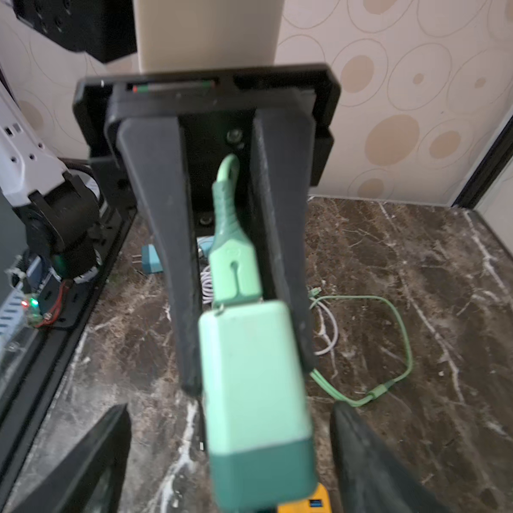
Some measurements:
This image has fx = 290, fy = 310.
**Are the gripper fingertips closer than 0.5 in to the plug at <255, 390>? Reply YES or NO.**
NO

